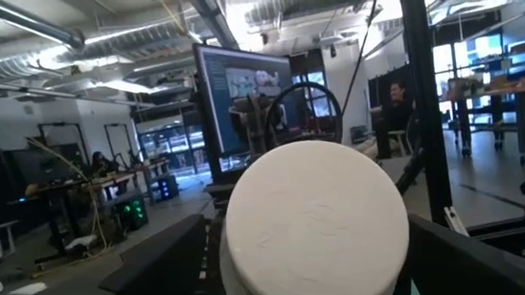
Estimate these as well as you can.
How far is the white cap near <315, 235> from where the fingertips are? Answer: 2.6 centimeters
